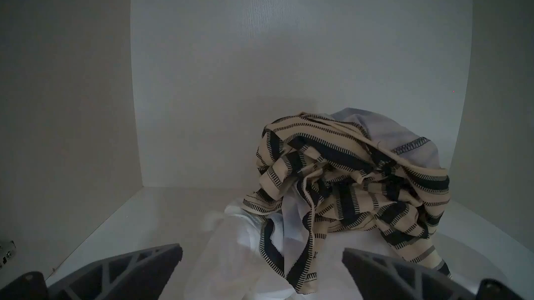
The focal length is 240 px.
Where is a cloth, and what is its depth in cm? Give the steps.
Location: (349, 183)
Edge pixels: (251, 213), (447, 175)
Span in pixels = sqrt((447 - 251)^2 + (213 - 175)^2) = 200 px
Physical span ≈ 20.4 cm
Distance from the camera = focal length * physical span / span in pixels = 240 * 20.4 / 200 = 24.5 cm
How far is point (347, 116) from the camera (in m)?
0.270
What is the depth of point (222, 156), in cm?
67.8
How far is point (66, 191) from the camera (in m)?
0.373
